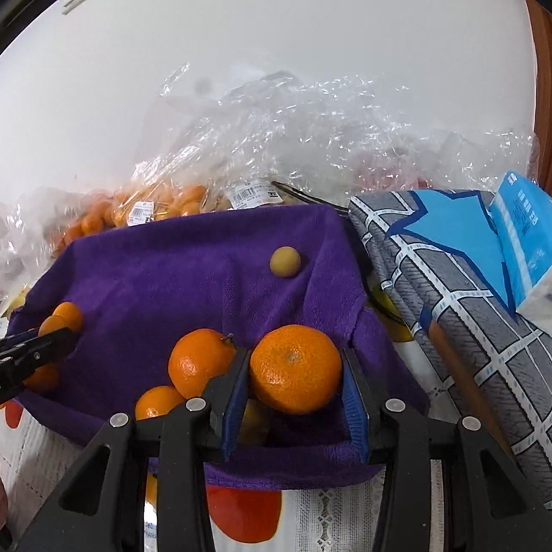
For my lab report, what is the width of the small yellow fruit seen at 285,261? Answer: 25 millimetres.
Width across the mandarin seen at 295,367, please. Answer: 38 millimetres.
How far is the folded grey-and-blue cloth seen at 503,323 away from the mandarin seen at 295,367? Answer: 119 millimetres.
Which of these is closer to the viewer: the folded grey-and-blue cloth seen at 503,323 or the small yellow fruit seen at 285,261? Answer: The folded grey-and-blue cloth.
